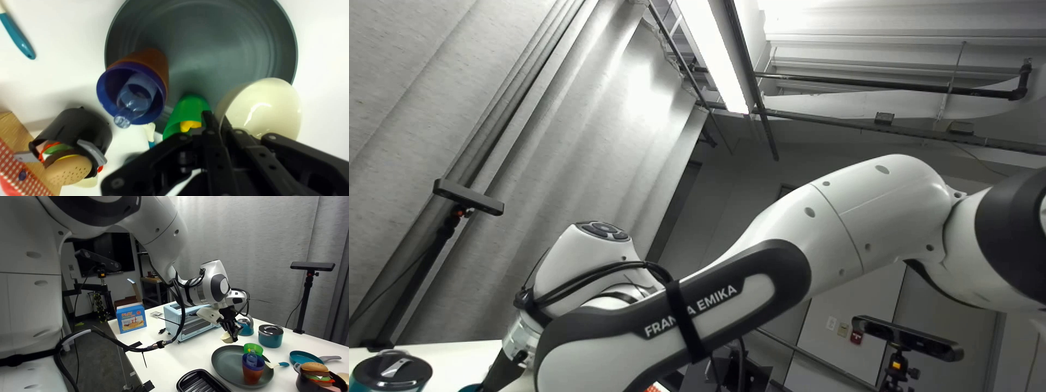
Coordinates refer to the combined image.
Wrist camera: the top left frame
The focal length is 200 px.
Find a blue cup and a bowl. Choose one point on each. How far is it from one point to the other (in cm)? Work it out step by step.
Blue cup: pixel (107, 87), depth ≈ 21.8 cm
Bowl: pixel (268, 110), depth ≈ 17.2 cm
Gap in the image plane ≈ 15.5 cm
Depth gap = 21.8 - 17.2 = 4.6 cm
Total distance = √(gap in the image plane² + depth gap²) = √(15.5² + 4.6²) = 16.2 cm
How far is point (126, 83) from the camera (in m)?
0.20
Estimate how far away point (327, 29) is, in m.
0.25
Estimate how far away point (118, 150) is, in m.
0.43
